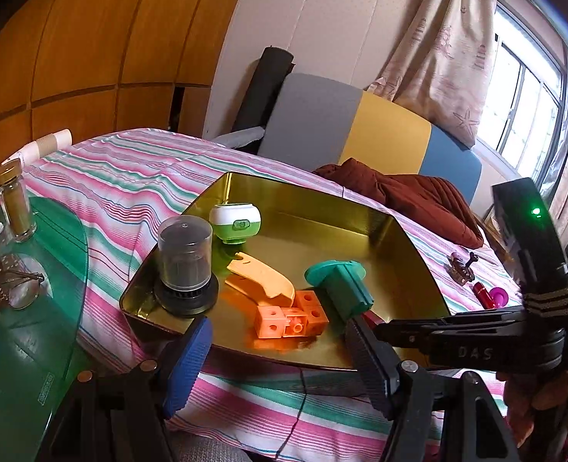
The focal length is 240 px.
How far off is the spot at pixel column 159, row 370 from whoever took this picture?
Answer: Close to 64 millimeters.
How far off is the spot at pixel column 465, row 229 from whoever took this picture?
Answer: Close to 515 millimeters.
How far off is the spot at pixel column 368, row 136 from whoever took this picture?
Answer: Close to 968 millimeters.
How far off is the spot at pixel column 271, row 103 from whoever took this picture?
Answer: Close to 1087 millimeters.
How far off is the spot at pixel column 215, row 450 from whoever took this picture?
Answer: Close to 115 millimeters.
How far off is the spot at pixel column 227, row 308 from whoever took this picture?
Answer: Close to 195 millimeters.
